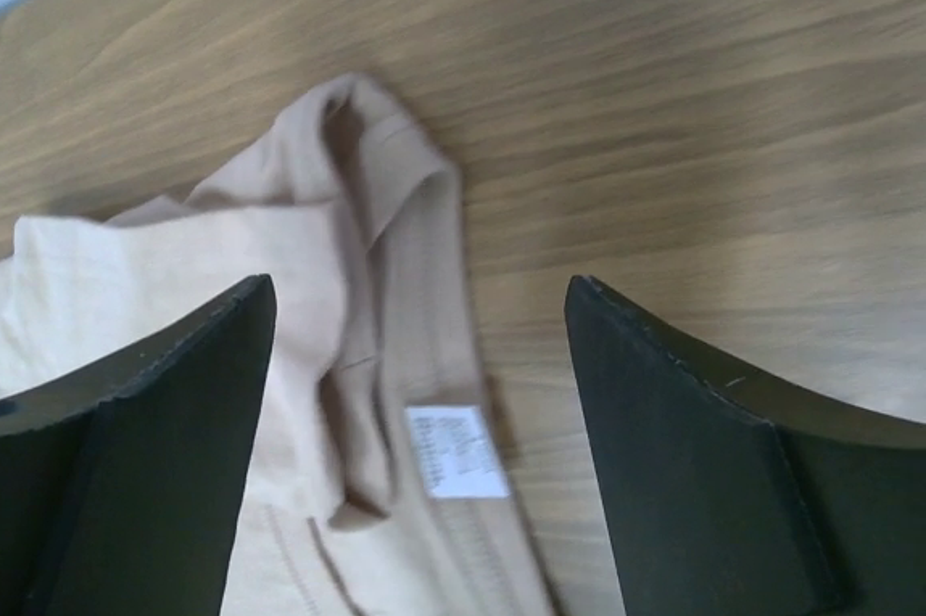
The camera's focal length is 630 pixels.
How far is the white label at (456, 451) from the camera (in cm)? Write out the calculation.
True size ≈ 3.0 cm
Edge pixels: (443, 406), (470, 497)
Apparent size = √((470 - 443)² + (497 - 406)²) = 95 px
Depth = focal length × true size / apparent size = 630 × 3.0 / 95 = 19.9 cm
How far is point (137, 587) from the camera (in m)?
0.084
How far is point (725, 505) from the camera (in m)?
0.077
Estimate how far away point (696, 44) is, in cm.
16.6
